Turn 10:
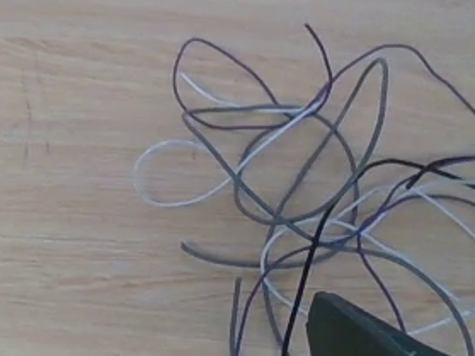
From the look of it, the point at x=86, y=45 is 45 centimeters from the camera.
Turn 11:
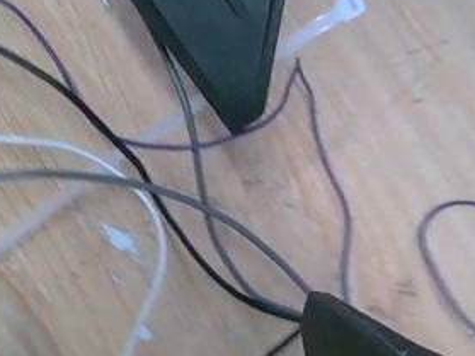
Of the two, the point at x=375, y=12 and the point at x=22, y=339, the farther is the point at x=375, y=12.
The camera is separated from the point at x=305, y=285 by 27 centimeters.
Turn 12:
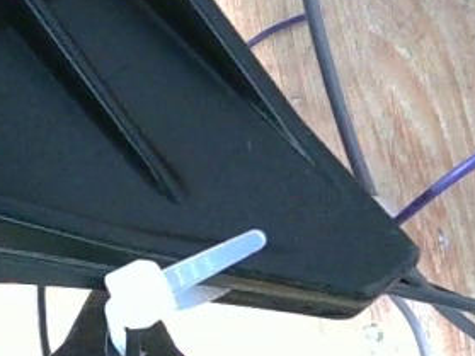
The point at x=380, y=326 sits 18 centimeters from the camera.
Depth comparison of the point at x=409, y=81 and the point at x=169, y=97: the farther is the point at x=409, y=81.
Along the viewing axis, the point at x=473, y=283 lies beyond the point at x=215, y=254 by 7 centimeters.
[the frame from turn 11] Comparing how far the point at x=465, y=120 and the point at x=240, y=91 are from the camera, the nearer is the point at x=240, y=91.
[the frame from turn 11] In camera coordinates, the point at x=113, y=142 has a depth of 26 centimeters.
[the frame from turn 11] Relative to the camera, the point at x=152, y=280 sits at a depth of 24 centimeters.
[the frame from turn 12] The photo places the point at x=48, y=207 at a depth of 10 centimeters.
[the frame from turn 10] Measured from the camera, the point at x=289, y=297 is 35 centimeters away.
